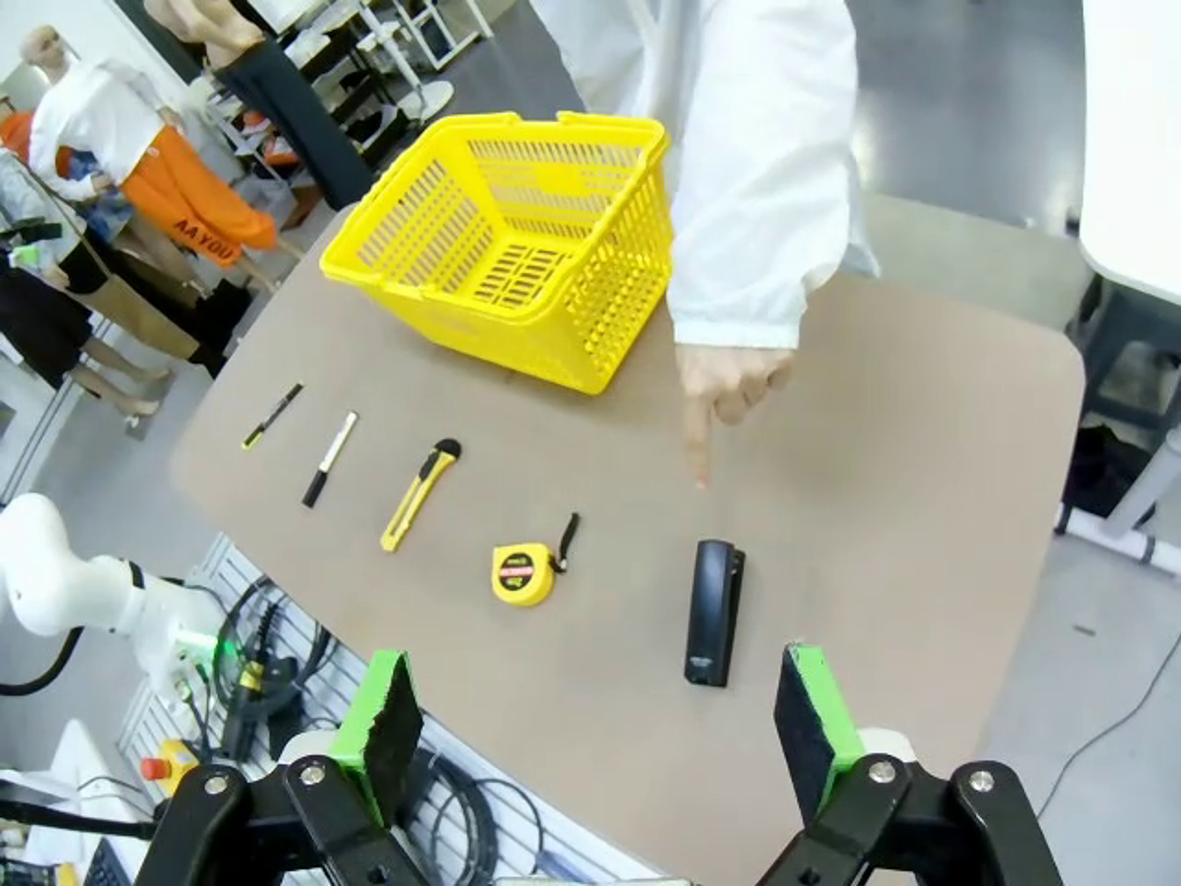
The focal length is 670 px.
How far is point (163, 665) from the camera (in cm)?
85.3
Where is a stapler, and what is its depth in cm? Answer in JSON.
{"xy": [715, 611], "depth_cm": 51.2}
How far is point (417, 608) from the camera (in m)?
0.670
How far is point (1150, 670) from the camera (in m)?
1.012
